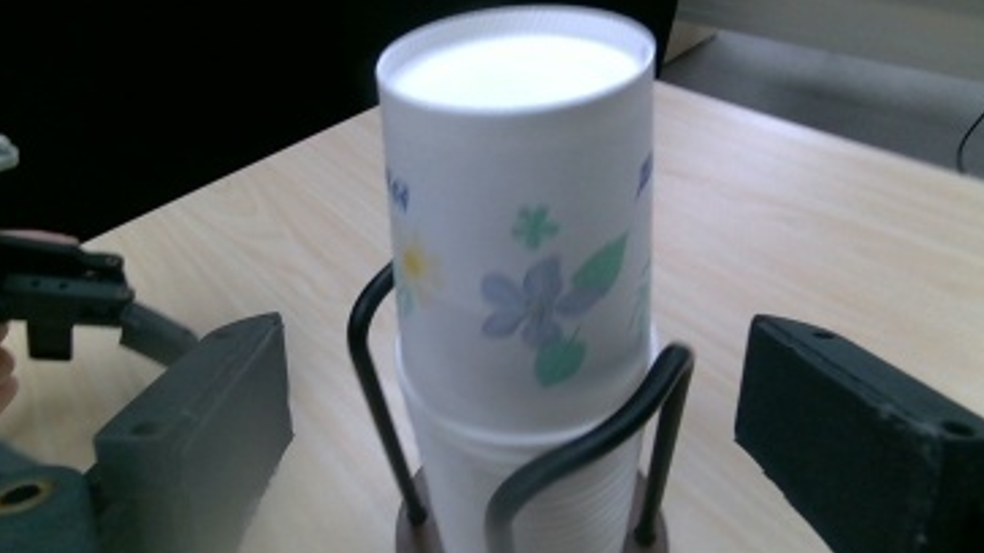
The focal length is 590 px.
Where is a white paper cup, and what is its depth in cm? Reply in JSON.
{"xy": [513, 85], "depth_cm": 11.1}
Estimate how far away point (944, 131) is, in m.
1.49
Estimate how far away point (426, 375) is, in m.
0.15
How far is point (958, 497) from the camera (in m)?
0.06
